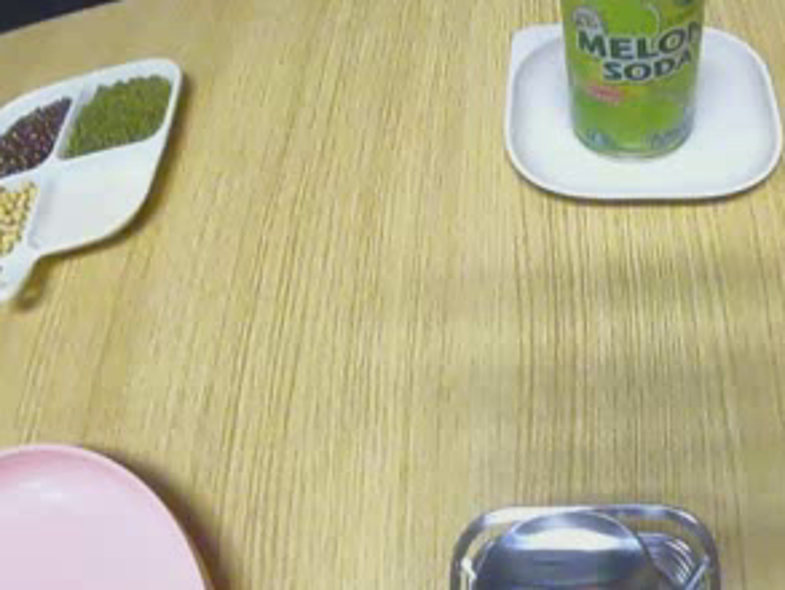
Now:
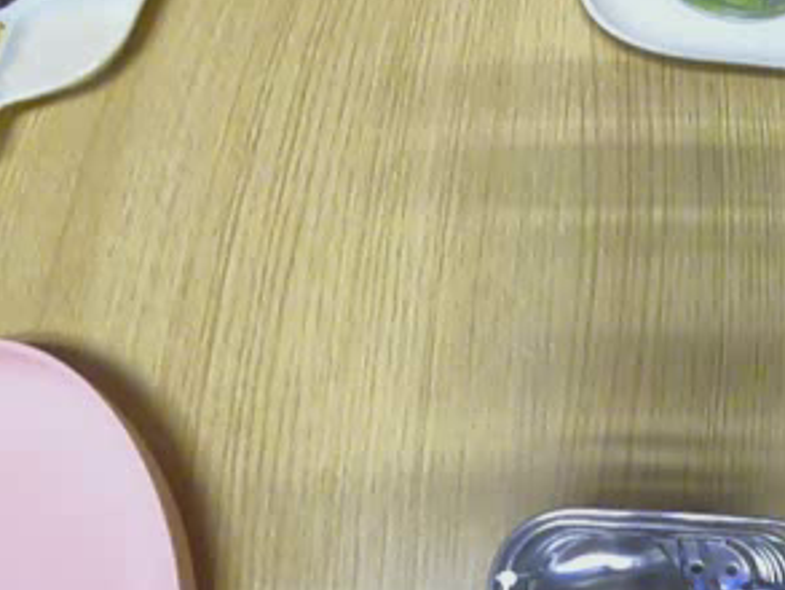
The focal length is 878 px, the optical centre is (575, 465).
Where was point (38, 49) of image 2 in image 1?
[67, 207]
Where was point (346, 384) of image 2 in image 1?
[341, 472]
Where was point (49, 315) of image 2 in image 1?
[91, 431]
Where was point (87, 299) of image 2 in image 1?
[124, 418]
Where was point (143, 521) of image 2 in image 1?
[184, 587]
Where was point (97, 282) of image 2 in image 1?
[132, 404]
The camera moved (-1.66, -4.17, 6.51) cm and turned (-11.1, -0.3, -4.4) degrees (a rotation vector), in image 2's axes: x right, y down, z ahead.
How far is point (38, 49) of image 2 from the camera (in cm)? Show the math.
Match in image 1: (67, 207)
Lens distortion: too large to triangulate
Estimated depth ≈ 30.4 cm
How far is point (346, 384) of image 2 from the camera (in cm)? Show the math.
Match in image 1: (341, 472)
Lens distortion: too large to triangulate
Estimated depth ≈ 28.3 cm
